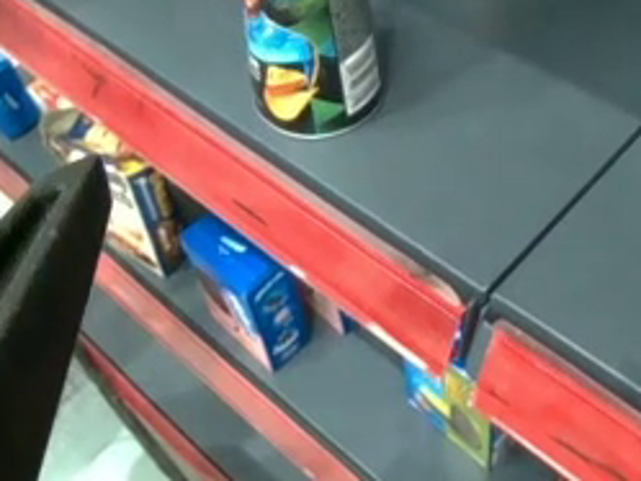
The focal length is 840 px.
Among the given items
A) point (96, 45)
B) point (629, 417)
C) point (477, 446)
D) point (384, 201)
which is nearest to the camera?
point (629, 417)

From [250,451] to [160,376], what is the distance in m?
0.213

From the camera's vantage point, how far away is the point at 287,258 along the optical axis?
0.419 m

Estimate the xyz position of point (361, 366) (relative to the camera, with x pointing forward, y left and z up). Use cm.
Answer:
(81.5, -3.9, -11.9)

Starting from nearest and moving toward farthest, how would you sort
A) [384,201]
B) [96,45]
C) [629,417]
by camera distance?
[629,417] → [384,201] → [96,45]

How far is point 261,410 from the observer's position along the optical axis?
0.850m

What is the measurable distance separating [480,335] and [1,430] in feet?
0.894

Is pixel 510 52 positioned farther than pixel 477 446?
No

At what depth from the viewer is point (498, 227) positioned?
1.204 feet

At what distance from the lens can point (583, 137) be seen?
0.392 metres

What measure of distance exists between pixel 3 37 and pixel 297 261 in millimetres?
272

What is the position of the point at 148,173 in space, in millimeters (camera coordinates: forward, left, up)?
(800, 159, 63)

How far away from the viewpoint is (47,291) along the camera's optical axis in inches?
3.94

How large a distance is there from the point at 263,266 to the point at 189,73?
296mm

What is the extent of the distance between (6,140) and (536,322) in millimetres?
885

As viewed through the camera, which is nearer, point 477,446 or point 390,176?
point 390,176

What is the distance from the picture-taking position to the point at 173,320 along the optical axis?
0.885 meters

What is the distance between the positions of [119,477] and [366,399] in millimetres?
791

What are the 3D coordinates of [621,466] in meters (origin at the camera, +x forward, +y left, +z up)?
(0.313, -0.112, -0.084)

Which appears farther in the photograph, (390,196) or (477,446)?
(477,446)

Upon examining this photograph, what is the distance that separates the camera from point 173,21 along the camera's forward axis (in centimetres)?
48.3

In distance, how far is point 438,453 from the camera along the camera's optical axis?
0.752 meters

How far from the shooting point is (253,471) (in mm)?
1306
